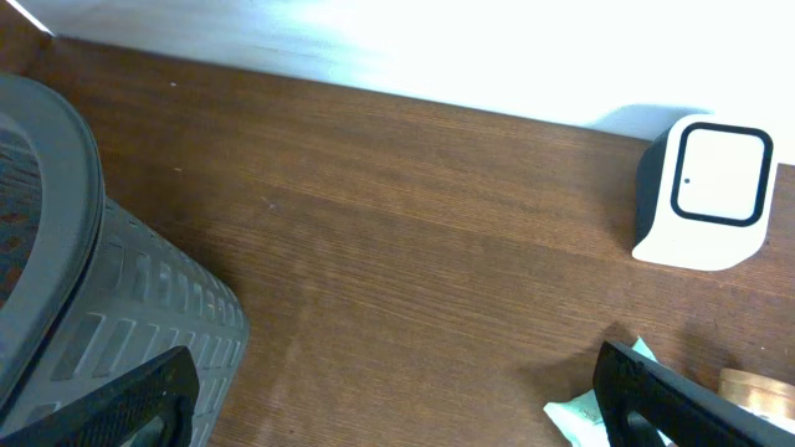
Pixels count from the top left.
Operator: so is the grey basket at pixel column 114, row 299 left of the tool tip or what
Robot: yes
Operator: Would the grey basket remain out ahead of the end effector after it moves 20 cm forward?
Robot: no
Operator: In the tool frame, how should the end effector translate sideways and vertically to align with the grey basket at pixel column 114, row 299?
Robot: left 13.0 cm / down 4.0 cm
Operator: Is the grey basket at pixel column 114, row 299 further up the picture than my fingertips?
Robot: yes
